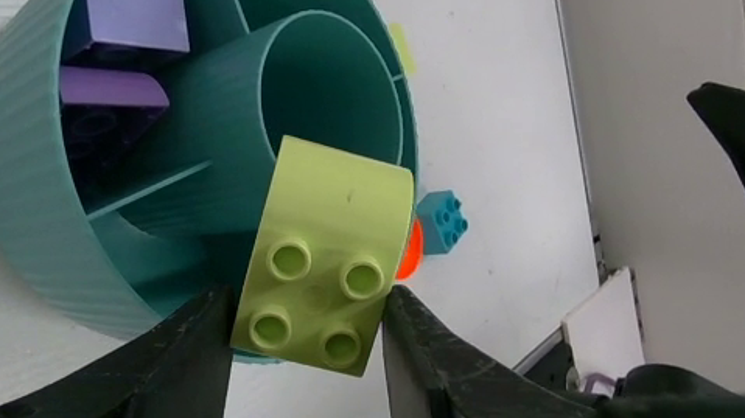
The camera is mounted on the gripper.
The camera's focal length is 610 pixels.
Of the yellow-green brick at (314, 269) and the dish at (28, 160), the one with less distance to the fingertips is the yellow-green brick.
